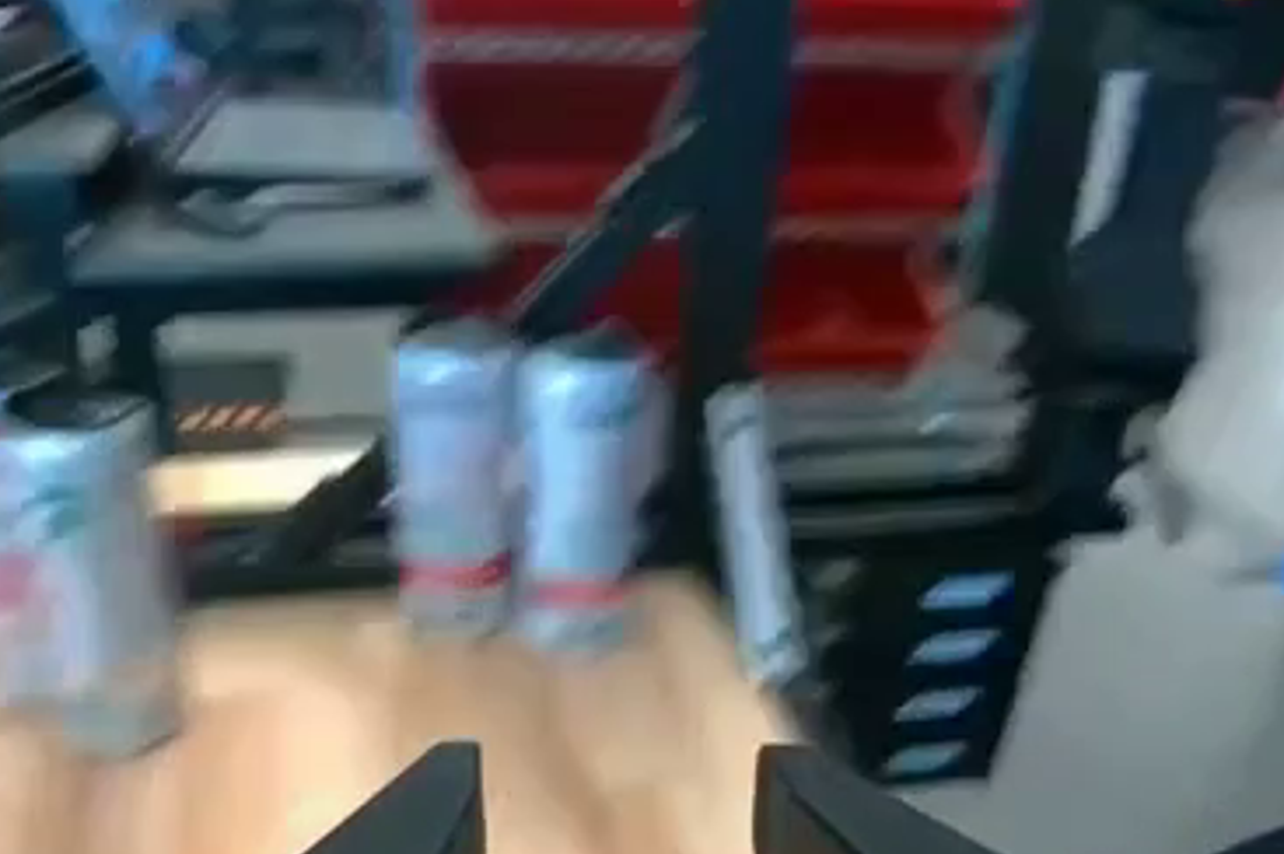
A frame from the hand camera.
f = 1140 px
The true width of the silver can at x=586, y=376 is 2.1 inches.
Measured end to end, the silver can at x=586, y=376 is approximately 6.1 inches.
